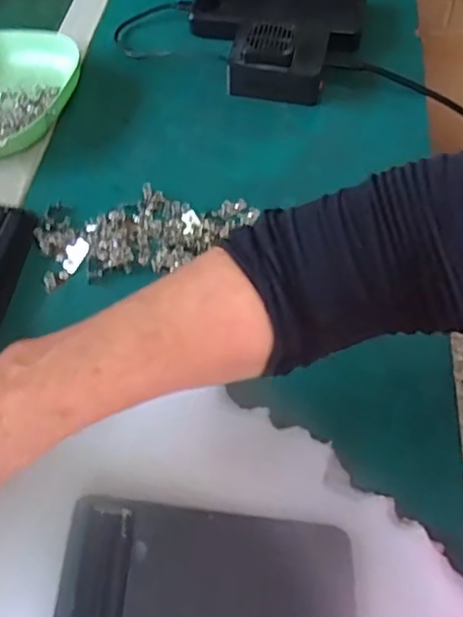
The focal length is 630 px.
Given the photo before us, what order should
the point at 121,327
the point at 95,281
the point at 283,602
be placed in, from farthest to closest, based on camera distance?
the point at 95,281 > the point at 283,602 > the point at 121,327

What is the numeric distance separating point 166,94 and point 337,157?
0.151 metres

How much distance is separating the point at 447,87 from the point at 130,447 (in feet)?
2.504

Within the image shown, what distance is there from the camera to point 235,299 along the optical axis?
11.44 inches

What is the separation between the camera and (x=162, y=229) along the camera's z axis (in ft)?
1.454

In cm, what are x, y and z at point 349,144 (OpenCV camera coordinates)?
(9.5, -13.3, 50.6)

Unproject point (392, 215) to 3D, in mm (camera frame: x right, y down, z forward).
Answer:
(70, -42, 283)

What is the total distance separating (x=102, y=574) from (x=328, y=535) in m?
0.111

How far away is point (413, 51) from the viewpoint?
53.4cm

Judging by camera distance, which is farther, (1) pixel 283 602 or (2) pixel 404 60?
(2) pixel 404 60

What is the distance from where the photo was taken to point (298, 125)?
510 millimetres

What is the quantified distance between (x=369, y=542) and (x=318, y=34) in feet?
1.245

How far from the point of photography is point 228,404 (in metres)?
0.375

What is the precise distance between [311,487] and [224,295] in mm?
123

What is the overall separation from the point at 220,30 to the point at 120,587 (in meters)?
0.445

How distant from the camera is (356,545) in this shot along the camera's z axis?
0.344m

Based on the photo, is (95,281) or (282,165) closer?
(95,281)

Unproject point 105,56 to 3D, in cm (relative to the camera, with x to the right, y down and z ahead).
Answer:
(-11.3, -22.5, 53.2)

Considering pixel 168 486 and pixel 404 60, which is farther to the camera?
pixel 404 60

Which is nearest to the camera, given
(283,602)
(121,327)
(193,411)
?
(121,327)

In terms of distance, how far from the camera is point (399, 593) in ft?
1.099

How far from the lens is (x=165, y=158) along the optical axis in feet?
1.578

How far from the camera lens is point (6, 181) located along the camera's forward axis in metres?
0.468
